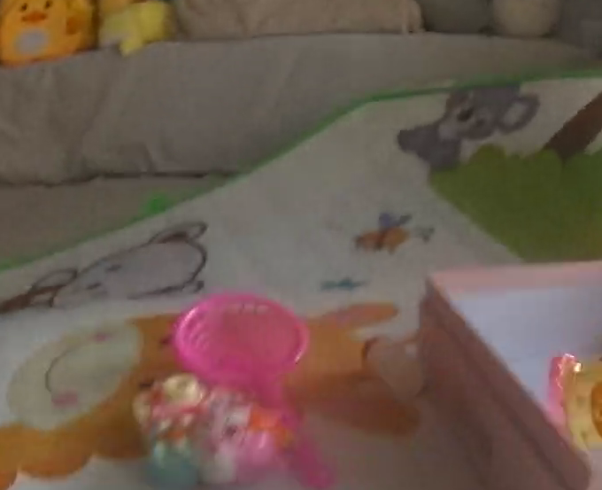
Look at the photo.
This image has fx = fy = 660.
Please tell me the depth of point (x=285, y=237) as seen from the camera. Reply in plain English.
=> Somewhere near 71.7 centimetres.
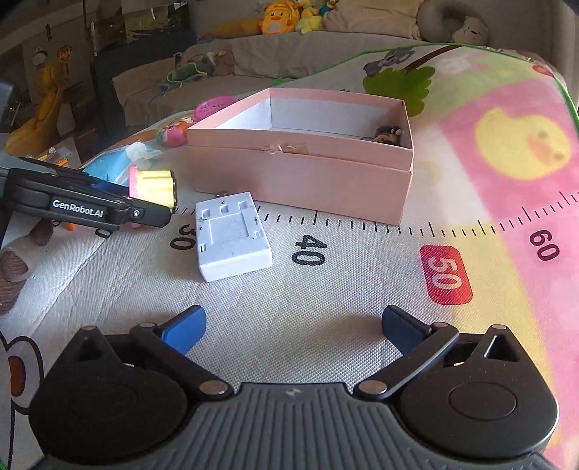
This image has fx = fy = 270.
Please tell me the depth of point (x=394, y=192) as seen from the camera. Reply in plain English.
=> Somewhere near 19.4 centimetres.
